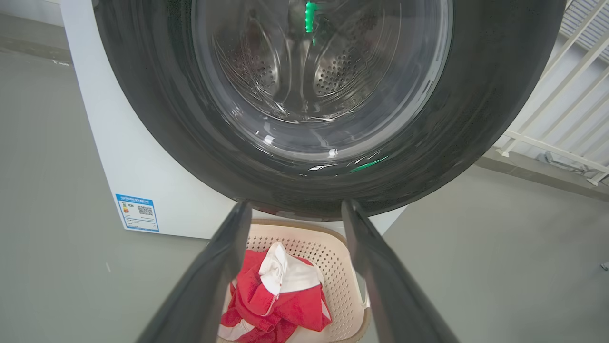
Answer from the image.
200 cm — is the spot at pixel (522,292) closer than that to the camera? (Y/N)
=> Y.
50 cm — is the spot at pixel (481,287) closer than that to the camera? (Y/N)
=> N.
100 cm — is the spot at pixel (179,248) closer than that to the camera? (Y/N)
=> Y.
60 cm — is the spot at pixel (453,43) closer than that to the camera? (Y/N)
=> Y.
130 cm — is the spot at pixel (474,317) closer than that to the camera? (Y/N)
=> Y.
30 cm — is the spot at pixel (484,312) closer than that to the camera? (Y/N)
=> N.
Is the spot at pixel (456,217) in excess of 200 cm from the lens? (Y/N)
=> N.
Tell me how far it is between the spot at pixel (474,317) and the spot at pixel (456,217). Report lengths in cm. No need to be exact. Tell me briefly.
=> About 46 cm apart.
